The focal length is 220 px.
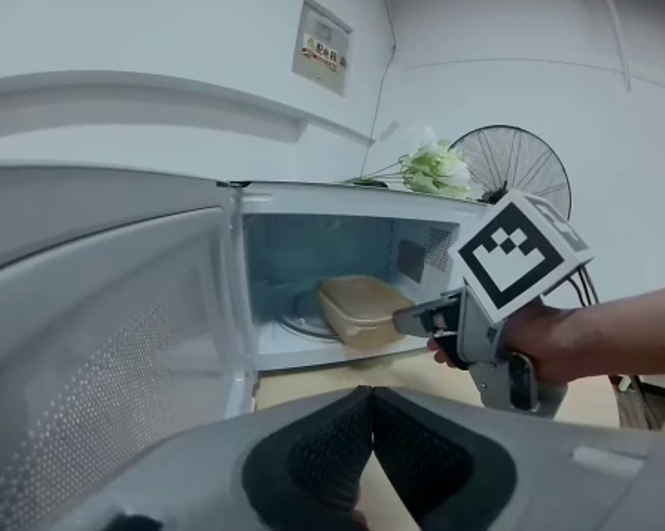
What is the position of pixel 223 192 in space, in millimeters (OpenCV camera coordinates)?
(-96, -64, 190)

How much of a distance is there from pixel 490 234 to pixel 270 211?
20.1 cm

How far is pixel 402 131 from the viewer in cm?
157.5

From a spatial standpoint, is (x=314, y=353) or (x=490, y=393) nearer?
(x=490, y=393)

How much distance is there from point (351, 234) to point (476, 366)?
1.344 ft

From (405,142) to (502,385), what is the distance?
6.070 feet

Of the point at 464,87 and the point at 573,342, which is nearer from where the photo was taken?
the point at 573,342

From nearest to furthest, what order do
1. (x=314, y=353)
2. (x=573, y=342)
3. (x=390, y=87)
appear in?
1. (x=573, y=342)
2. (x=314, y=353)
3. (x=390, y=87)

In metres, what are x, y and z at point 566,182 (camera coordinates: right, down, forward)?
(1.122, -0.443, 0.720)

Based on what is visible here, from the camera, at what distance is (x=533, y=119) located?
963 mm

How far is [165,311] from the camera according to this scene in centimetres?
12.4

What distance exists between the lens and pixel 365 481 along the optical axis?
0.164 m

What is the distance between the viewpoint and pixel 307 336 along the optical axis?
12.80 inches

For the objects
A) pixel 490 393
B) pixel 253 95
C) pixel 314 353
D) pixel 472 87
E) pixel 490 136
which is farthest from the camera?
pixel 472 87

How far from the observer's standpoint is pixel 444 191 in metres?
0.310

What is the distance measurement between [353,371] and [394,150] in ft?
5.816

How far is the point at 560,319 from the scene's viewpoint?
0.109 meters

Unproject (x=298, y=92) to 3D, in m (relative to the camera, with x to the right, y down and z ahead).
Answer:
(-0.214, -0.938, 1.080)

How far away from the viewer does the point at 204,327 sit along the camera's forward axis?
179 mm

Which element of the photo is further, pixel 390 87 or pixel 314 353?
pixel 390 87

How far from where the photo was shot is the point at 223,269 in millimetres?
205

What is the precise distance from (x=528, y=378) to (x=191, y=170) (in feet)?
4.164

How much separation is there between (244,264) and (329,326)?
0.535ft
